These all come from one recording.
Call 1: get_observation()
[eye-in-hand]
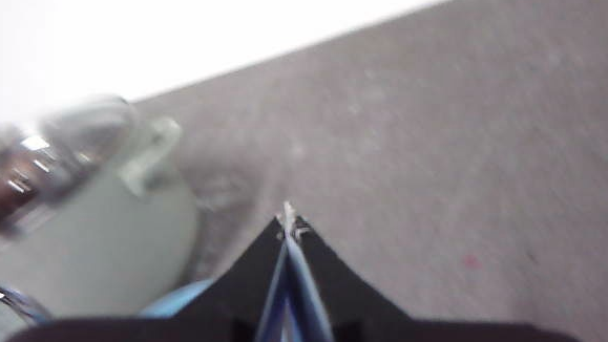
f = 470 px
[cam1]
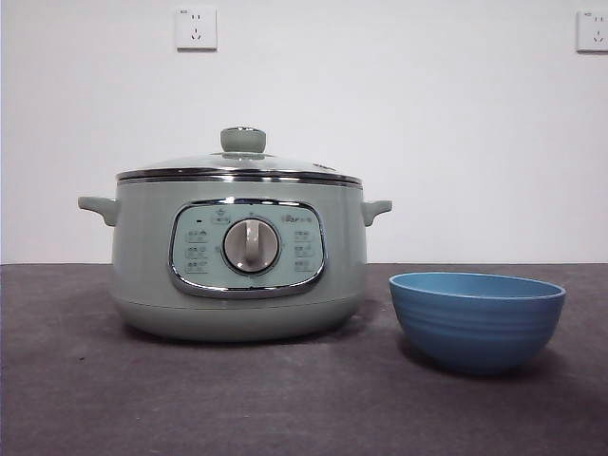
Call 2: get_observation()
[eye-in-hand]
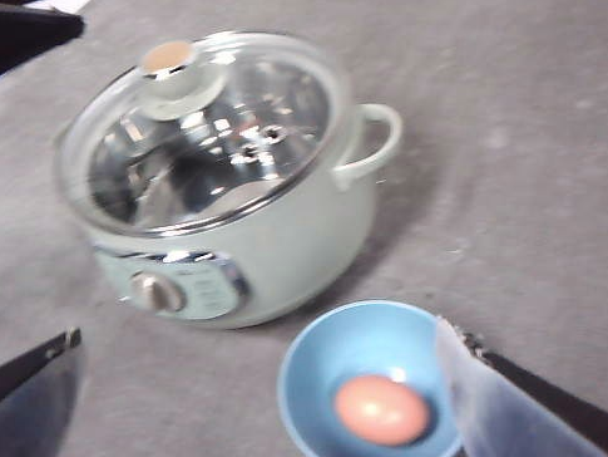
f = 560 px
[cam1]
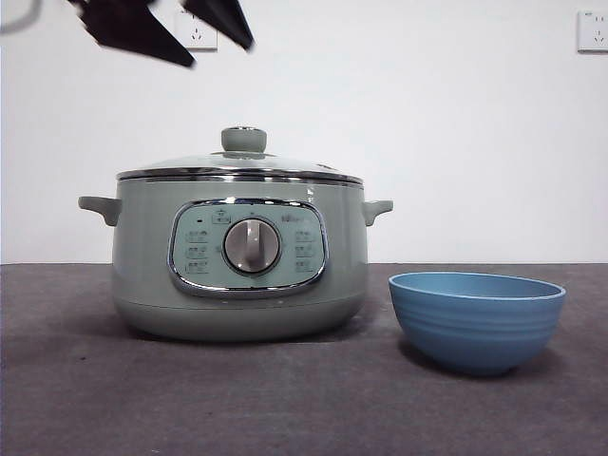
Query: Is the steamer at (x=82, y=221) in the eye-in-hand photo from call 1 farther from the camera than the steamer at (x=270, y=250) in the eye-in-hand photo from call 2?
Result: no
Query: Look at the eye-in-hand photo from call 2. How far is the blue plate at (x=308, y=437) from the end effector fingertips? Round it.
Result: ~24 cm
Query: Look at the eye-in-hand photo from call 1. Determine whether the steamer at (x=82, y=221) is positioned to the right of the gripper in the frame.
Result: no
